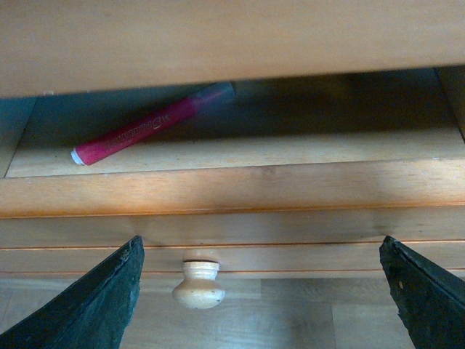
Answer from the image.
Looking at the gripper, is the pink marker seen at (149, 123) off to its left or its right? left
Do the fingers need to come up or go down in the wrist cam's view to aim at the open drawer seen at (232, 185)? up
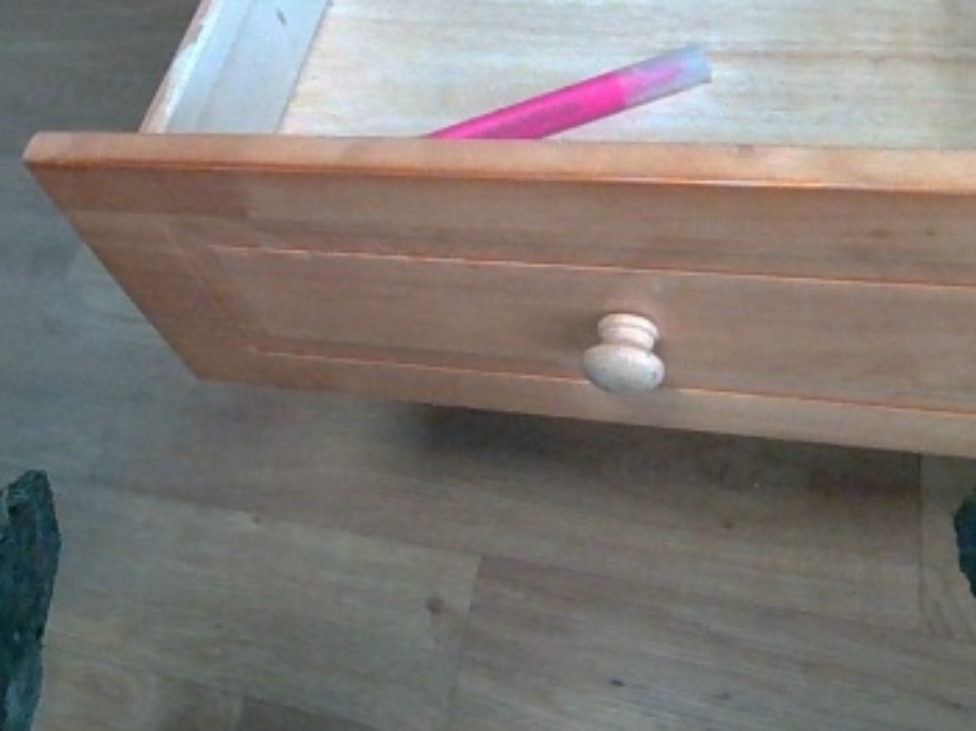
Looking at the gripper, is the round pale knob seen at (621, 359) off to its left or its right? right
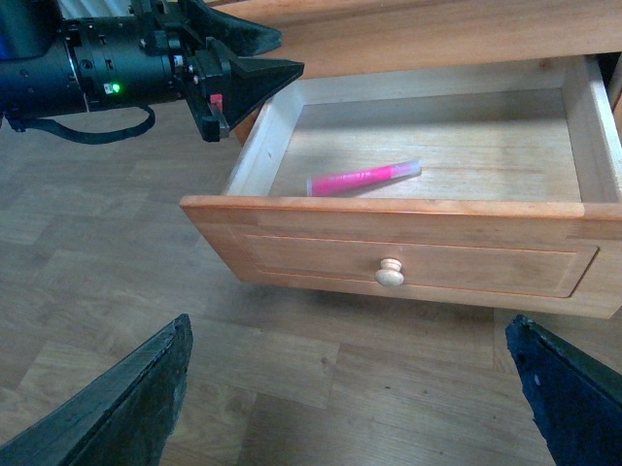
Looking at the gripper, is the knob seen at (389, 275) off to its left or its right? right
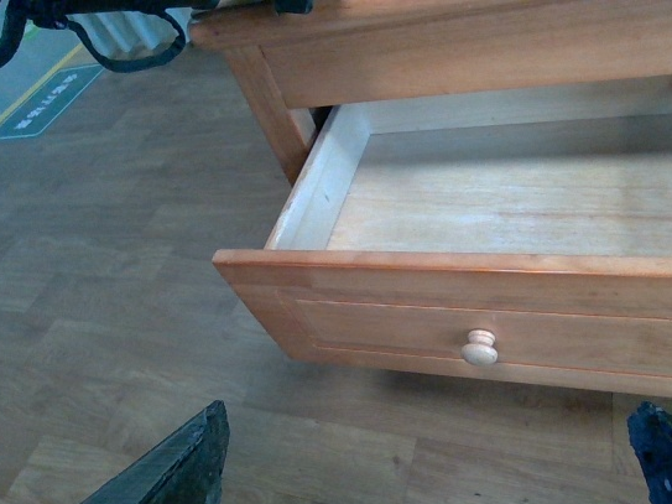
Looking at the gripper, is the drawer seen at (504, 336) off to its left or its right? right
